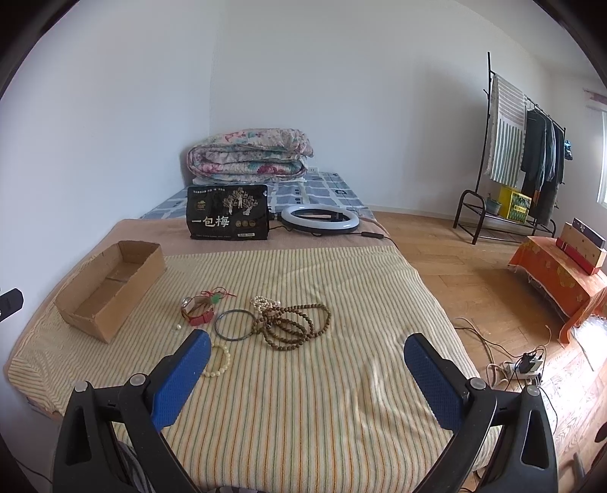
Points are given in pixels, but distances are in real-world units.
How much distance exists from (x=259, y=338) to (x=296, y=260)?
0.235 metres

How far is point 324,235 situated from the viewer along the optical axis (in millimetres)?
678

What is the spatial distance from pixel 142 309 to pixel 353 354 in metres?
0.395

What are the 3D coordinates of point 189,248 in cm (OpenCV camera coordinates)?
(-31.2, -4.0, 58.2)

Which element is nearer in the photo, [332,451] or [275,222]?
[332,451]

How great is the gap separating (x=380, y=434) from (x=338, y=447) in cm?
5.5

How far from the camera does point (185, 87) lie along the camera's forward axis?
38.84 inches

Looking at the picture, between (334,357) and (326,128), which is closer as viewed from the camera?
(334,357)

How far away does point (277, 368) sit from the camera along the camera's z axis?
0.999 ft

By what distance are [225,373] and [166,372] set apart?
25.5 centimetres

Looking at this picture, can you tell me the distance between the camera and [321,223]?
656 mm

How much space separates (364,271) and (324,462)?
0.398 meters

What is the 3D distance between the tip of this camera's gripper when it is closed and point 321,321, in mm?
270

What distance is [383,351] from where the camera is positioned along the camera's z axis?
0.331 metres

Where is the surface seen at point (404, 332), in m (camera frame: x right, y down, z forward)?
(0.175, 0.119, 0.370)

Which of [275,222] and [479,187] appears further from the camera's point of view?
[479,187]

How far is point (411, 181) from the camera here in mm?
1807

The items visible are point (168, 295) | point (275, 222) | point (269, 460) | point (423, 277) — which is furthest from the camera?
point (423, 277)

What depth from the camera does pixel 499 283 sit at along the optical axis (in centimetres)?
108.0

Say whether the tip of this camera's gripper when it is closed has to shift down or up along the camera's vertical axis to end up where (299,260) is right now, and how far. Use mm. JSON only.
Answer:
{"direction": "up", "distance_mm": 44}

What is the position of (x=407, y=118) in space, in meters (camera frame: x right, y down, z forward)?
(0.847, -1.191, 1.517)

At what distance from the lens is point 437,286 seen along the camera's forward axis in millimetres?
1052

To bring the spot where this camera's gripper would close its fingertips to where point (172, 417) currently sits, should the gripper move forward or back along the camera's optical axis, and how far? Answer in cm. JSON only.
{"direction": "back", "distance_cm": 6.8}

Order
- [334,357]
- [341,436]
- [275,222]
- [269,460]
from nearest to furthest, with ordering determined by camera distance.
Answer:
[269,460]
[341,436]
[334,357]
[275,222]

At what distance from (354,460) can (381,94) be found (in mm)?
2064

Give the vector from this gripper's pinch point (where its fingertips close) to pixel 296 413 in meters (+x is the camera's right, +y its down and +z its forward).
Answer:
(-0.011, 0.149, 0.116)

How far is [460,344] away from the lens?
1.135 feet
